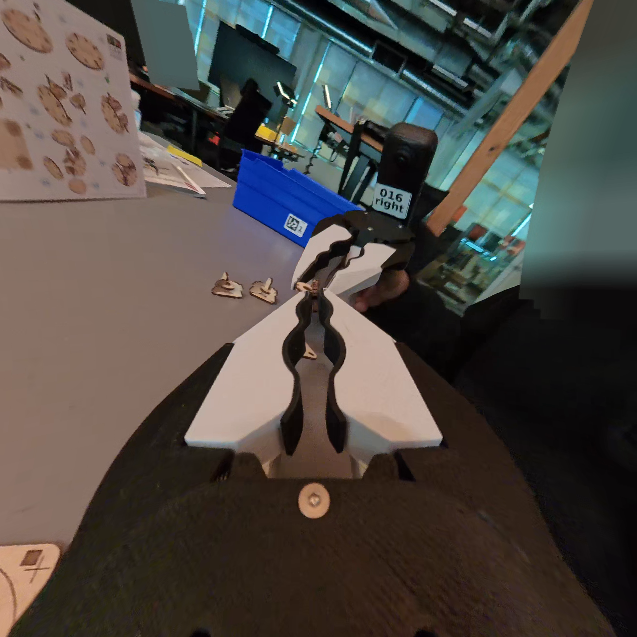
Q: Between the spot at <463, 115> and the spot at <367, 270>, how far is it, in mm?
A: approximately 6302 millimeters
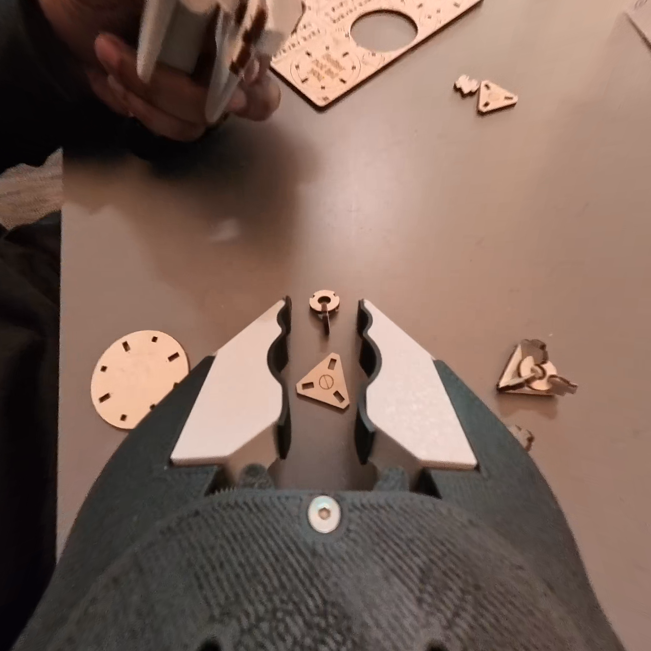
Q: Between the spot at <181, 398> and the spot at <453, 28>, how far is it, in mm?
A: approximately 330 millimeters
